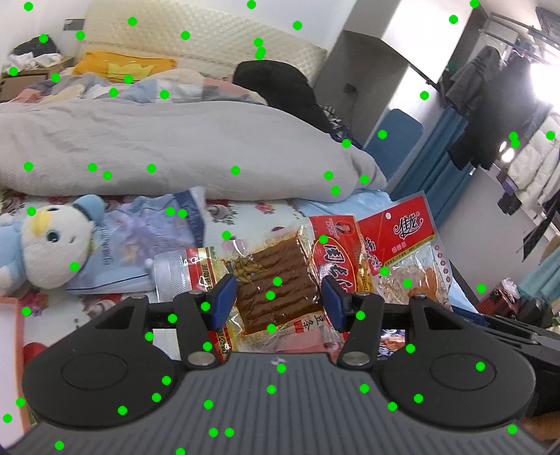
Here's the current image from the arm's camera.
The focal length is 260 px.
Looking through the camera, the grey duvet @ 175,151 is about 56.7 centimetres away.
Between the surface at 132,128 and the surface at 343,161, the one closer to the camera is the surface at 132,128.
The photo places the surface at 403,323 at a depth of 8.8 centimetres.
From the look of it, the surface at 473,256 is 186.8 centimetres from the camera.
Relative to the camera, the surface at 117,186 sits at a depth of 45.7 centimetres.
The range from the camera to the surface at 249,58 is 158.7 centimetres.
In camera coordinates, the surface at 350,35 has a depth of 163.3 centimetres.
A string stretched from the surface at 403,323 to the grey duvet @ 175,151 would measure 59.6 centimetres.
